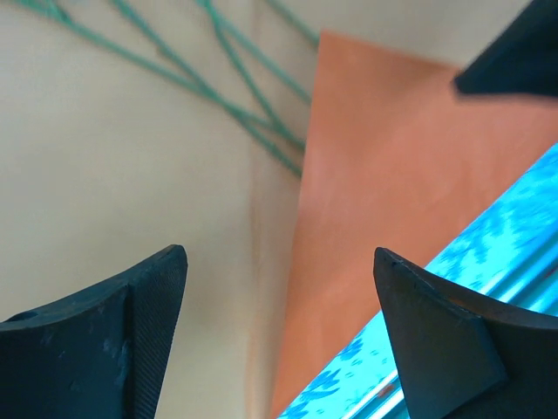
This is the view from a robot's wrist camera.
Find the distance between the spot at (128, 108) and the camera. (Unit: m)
0.286
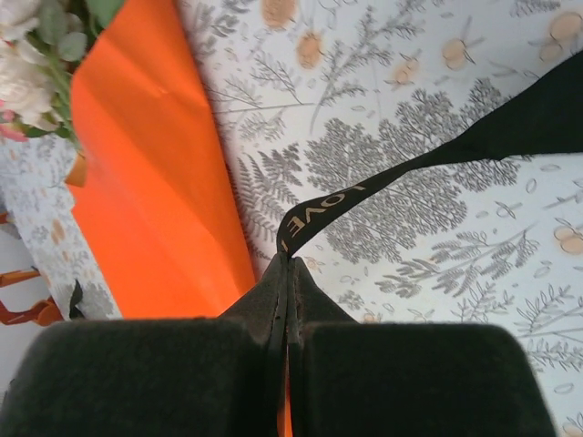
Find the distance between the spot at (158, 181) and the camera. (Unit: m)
0.308
